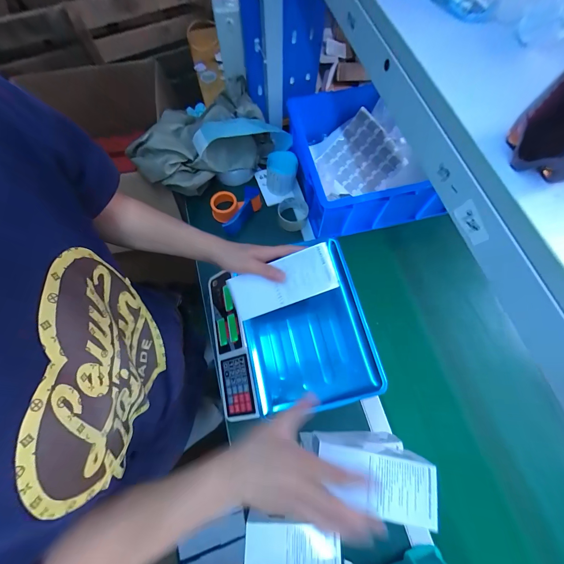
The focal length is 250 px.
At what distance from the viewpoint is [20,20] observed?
807mm

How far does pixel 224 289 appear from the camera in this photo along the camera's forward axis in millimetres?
591

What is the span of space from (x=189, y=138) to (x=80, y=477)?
0.757 metres

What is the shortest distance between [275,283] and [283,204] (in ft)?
1.358

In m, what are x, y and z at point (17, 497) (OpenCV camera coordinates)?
(-0.174, 0.142, 0.166)

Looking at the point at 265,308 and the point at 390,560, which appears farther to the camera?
the point at 390,560

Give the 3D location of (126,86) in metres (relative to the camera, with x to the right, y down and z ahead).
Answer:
(-0.556, -0.698, 0.903)

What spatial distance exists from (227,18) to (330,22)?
35.2 centimetres

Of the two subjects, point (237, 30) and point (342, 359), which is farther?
point (237, 30)

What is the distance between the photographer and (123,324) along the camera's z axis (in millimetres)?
320

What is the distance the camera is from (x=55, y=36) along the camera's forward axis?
2.923 feet

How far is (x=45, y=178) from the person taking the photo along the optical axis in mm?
231

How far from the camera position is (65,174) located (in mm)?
251

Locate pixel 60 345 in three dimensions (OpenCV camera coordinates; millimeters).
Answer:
(-186, 53, 212)

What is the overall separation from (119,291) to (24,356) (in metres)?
0.131

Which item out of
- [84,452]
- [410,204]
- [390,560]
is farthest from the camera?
[410,204]

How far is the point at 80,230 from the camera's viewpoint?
26.0cm

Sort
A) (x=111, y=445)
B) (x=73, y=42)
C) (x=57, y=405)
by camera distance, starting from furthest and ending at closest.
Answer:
(x=73, y=42), (x=111, y=445), (x=57, y=405)

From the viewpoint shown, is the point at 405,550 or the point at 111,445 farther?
the point at 405,550

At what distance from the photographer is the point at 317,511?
0.263 metres

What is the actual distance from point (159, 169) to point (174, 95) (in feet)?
1.577

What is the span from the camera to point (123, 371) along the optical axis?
0.899 ft

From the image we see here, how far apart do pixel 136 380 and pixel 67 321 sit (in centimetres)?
11.7
